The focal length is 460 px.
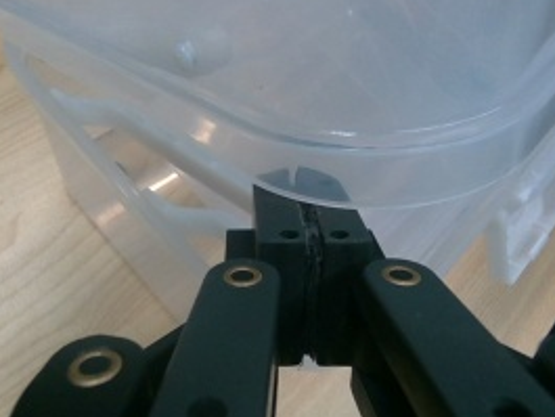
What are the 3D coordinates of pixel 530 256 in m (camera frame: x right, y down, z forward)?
(0.131, 0.025, 0.240)

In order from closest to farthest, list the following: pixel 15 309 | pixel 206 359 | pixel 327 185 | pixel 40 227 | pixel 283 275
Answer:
pixel 206 359 < pixel 283 275 < pixel 327 185 < pixel 15 309 < pixel 40 227

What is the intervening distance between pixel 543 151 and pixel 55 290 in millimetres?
247

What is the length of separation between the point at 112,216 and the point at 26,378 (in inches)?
3.41

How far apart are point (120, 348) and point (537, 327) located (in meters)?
0.298

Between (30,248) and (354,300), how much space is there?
20.8 cm

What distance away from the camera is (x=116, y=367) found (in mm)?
59

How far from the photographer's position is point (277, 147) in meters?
0.110

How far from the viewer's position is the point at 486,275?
298 millimetres

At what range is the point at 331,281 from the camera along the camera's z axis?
87 mm

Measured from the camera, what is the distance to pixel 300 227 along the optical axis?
0.093 m

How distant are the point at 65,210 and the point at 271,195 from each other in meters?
0.180

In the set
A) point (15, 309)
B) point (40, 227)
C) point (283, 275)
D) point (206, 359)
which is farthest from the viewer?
point (40, 227)

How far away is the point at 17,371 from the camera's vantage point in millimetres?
208

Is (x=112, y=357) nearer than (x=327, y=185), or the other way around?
(x=112, y=357)

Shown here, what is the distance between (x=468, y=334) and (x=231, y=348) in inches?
1.29

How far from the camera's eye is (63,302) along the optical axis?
0.227 metres

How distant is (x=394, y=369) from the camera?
6.6 cm

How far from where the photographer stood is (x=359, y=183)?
0.112 metres

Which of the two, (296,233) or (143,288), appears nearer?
(296,233)

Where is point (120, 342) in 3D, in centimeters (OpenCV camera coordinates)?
(-2.2, 1.9, 6.3)

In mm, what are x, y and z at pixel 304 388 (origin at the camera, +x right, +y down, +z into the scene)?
(14, 94, 238)
